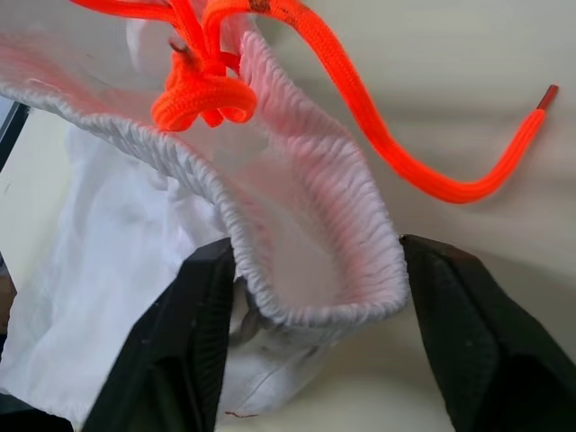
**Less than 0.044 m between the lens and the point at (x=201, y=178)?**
No

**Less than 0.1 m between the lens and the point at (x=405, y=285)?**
Yes

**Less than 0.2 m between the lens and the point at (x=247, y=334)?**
Yes

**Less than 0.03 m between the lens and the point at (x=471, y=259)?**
No

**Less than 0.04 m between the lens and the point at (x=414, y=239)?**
No

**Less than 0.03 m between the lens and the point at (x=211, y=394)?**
No

